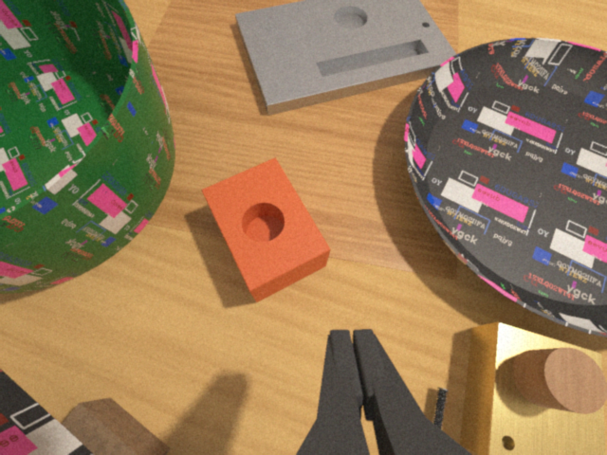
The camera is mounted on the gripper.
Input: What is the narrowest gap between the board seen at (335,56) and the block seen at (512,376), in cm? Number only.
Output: 19.6
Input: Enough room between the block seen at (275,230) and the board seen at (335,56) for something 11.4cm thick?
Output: Nope
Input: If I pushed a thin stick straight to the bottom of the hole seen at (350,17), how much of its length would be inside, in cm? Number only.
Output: 0.6
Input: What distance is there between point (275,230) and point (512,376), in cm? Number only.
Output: 15.0
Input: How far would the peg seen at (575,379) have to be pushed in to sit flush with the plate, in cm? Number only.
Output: 2.4
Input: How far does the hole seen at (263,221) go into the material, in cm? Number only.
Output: 1.8
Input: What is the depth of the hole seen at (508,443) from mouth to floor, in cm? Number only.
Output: 0.6
